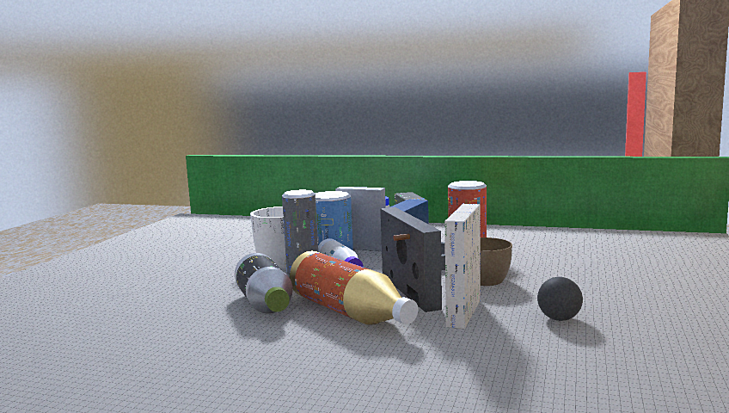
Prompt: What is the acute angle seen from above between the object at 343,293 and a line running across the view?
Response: 51 degrees.

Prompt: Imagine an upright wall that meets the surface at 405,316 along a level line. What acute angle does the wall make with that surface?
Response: 1 degree.

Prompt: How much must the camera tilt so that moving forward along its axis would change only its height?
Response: 79 degrees.

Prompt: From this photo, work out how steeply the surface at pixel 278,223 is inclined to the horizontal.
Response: 89 degrees.

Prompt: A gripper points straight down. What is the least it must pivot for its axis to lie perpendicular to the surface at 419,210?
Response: 89 degrees.

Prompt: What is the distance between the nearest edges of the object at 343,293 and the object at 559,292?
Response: 16 cm.

